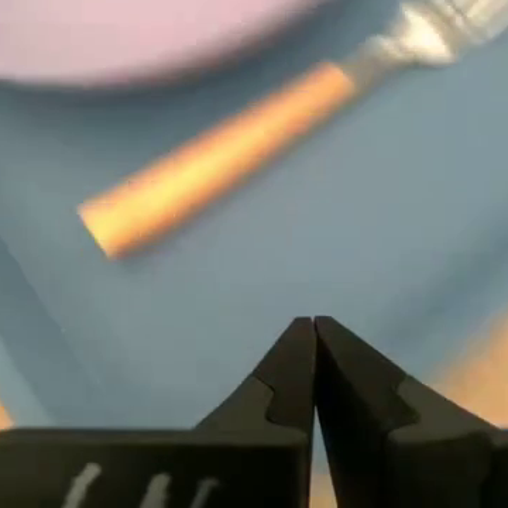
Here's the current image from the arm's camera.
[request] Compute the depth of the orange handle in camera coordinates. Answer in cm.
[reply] 16.6 cm
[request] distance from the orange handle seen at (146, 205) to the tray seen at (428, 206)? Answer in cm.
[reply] 10.2 cm
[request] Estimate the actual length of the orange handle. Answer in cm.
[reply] 11.4 cm
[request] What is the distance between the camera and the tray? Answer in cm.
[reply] 16.4 cm
